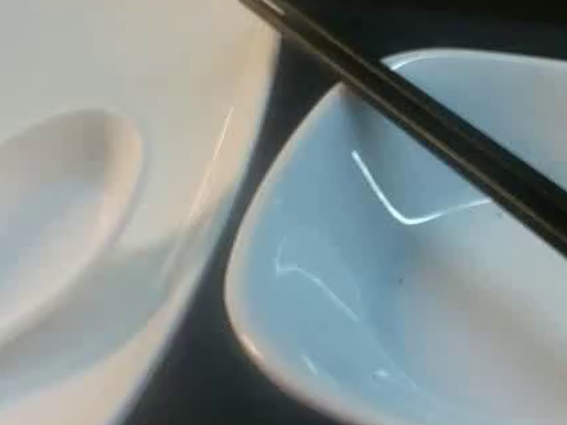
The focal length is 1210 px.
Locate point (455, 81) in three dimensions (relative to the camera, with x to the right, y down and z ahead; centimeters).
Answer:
(4.3, -3.4, 31.0)

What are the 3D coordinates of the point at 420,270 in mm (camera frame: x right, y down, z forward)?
(33, 14, 293)

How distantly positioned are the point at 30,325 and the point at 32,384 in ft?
0.04

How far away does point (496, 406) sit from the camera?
260 mm

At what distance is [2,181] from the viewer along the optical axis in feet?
0.97

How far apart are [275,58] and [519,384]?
4.58 inches

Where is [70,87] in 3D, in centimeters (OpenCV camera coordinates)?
(-5.7, -3.4, 35.2)

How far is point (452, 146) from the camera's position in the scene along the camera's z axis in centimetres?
26.6

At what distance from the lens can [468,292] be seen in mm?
287

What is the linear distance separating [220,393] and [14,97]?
118 mm

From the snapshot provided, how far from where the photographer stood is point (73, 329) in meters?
0.27

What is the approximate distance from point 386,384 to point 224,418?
0.04 m

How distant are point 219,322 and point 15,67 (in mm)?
111

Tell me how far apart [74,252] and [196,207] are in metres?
0.03

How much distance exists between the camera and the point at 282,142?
1.118 ft

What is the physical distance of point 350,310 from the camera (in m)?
0.28

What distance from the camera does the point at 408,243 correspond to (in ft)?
0.98

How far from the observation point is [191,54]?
350mm
